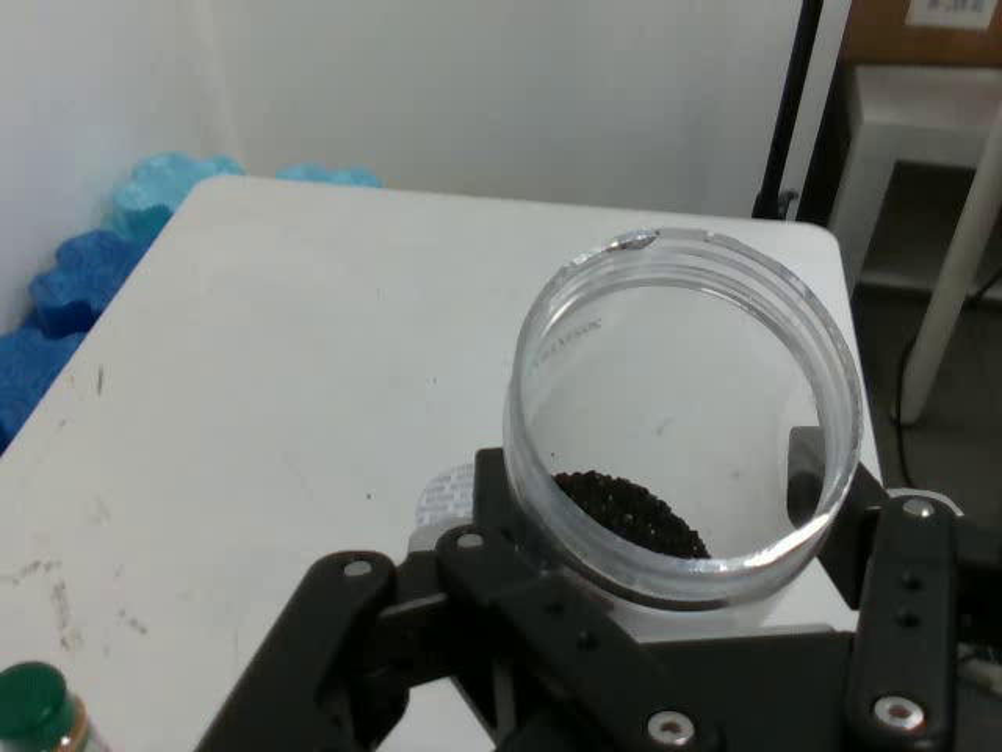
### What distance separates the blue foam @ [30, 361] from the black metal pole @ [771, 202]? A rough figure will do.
Roughly 73 cm.

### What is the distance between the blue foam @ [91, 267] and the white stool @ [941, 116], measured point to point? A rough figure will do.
Roughly 98 cm.

